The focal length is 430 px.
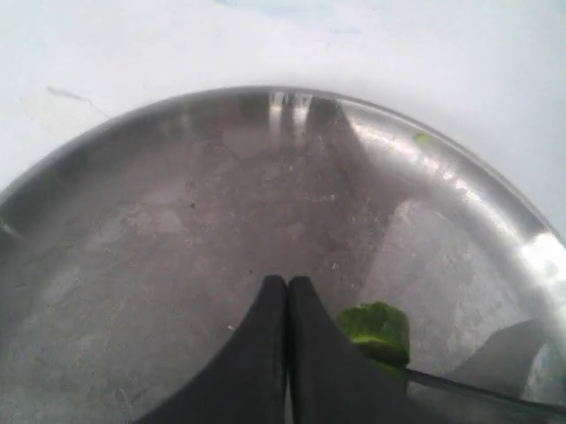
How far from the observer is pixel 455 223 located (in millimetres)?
196

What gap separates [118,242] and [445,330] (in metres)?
0.13

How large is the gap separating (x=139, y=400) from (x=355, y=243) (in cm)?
9.9

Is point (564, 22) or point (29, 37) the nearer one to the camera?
point (29, 37)

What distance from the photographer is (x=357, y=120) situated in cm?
20.1

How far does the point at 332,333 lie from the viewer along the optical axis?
0.281 feet

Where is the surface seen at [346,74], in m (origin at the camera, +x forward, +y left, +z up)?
(0.224, -0.033, 0.061)

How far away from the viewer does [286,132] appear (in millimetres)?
195

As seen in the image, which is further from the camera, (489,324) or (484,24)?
(484,24)

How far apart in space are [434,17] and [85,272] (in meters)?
0.23

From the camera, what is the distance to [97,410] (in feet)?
0.46

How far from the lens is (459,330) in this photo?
17.8 centimetres

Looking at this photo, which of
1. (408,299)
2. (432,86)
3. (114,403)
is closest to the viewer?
(114,403)

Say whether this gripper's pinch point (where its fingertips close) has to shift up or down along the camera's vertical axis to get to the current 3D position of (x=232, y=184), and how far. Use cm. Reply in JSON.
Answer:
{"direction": "up", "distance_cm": 3.5}

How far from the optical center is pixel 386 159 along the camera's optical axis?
20.1cm

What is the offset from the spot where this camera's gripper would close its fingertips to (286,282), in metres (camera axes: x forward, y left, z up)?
(0.045, 0.000, -0.002)

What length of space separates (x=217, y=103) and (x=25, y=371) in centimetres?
11.8

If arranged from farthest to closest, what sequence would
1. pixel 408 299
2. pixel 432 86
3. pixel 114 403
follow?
pixel 432 86 → pixel 408 299 → pixel 114 403

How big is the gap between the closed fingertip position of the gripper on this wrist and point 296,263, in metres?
0.06

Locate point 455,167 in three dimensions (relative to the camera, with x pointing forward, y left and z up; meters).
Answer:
(0.201, -0.080, 0.011)

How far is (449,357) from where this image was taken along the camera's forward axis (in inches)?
6.80

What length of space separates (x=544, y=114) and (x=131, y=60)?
219mm

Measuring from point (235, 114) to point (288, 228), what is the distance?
0.178 ft

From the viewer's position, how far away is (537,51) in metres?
0.26

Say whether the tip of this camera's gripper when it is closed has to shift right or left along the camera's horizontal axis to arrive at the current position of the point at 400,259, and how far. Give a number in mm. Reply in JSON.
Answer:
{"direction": "right", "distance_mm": 49}

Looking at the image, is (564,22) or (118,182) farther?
(564,22)

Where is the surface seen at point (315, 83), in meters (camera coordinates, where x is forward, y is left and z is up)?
(0.217, -0.017, 0.054)
